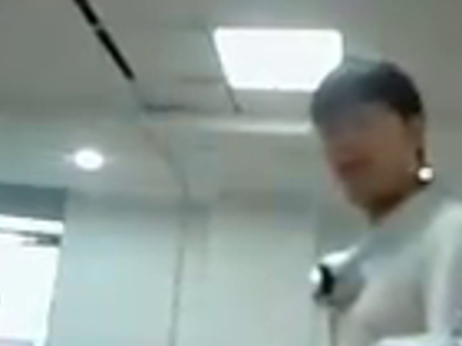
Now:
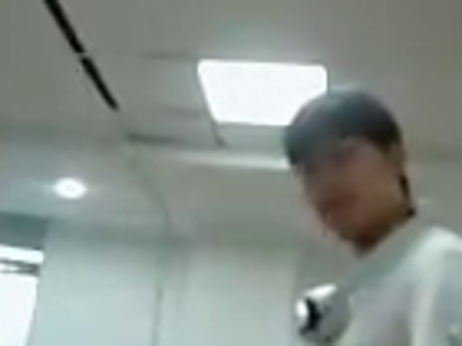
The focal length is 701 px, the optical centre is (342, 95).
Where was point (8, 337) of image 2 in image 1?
[30, 309]
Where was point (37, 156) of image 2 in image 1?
[55, 129]
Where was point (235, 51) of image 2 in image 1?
[251, 18]
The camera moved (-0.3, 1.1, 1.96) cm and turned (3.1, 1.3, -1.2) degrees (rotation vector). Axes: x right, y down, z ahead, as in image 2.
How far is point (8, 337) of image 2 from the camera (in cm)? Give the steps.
Match in image 1: (30, 309)
Lens distortion: too large to triangulate
Estimated depth ~ 472.8 cm
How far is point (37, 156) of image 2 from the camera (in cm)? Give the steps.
Match in image 1: (55, 129)
Lens distortion: too large to triangulate
Estimated depth ~ 408.9 cm
